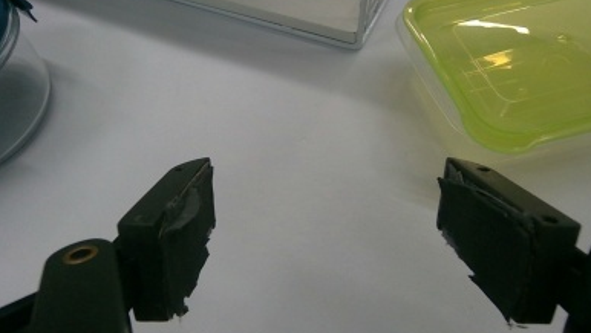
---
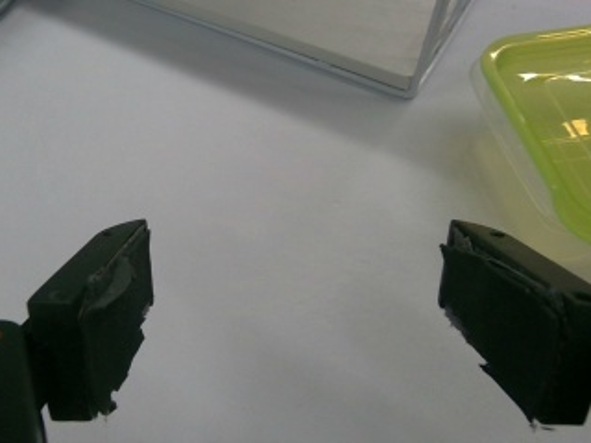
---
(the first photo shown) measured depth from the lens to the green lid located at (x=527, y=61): 17.8 centimeters
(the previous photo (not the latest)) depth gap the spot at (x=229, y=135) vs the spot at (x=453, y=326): 6.2 centimeters
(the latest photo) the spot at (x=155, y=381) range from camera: 16.5 centimeters
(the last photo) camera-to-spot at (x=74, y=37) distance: 28.5 centimeters
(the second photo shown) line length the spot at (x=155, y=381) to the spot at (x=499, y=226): 17.3 centimeters
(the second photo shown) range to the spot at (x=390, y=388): 16.3 centimeters
